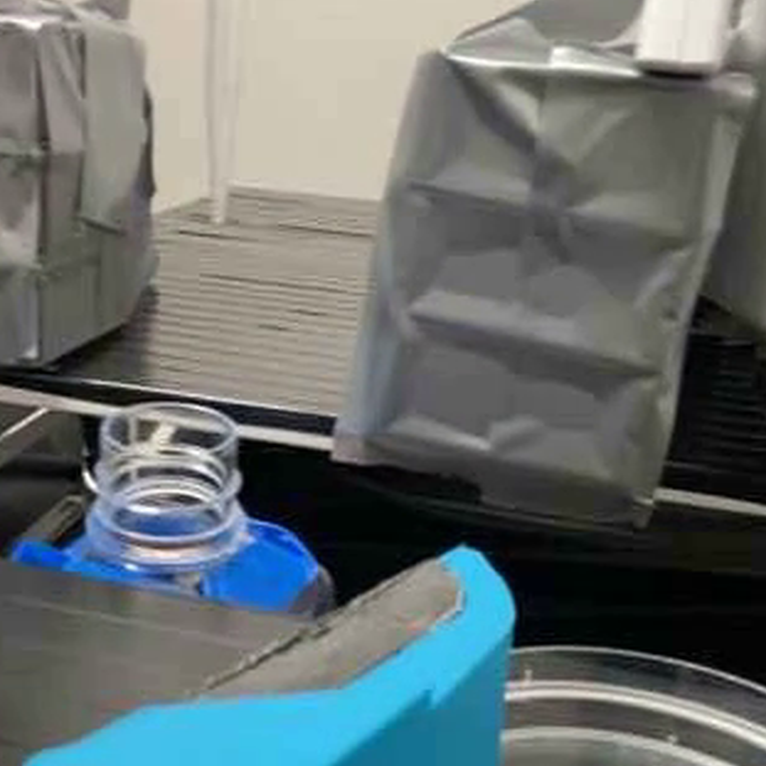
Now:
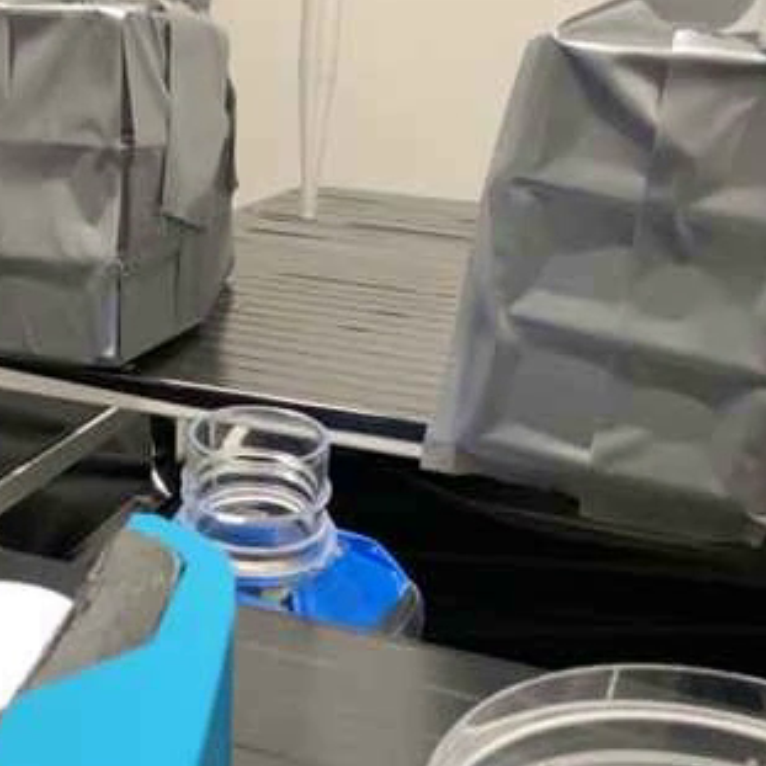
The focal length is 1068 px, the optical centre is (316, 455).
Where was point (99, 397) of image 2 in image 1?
[24, 398]
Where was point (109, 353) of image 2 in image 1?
[31, 354]
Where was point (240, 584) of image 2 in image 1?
[151, 572]
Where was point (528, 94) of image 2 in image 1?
[420, 106]
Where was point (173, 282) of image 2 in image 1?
[94, 284]
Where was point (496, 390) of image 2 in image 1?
[399, 384]
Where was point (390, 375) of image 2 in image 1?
[307, 372]
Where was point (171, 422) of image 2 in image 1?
[97, 421]
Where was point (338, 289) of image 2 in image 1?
[261, 290]
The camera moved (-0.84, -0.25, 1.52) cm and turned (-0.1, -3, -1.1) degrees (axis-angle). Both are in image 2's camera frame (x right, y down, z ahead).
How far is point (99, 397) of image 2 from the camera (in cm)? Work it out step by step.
Match in image 1: (24, 398)
Lens distortion: small
With the camera's turn undone = (24, 398) rotated by (0.1, 3, 1.1) degrees = (84, 392)
Shift in x = 84 - 99 = -15 px
Pixels from centre = 84 - 316 = -232 px
Depth = (focal length × move right - pixels from centre × move ahead) / shift = (1068 × (-0.84) - (-232) × 1.52) / (-15) = (-897.12 - (-352.64)) / (-15) = -544.48 / (-15) = 36.3 cm
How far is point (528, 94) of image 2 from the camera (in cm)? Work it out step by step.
Match in image 1: (420, 106)
Lens distortion: small
With the camera's turn undone = (420, 106) rotated by (0.1, 3, 1.1) degrees = (484, 104)
Shift in x = 484 - 528 = -44 px
Pixels from centre = 484 - 316 = 168 px
Depth = (focal length × move right - pixels from centre × move ahead) / shift = (1068 × (-0.84) - 168 × 1.52) / (-44) = (-897.12 - 255.36) / (-44) = -1152.48 / (-44) = 26.2 cm
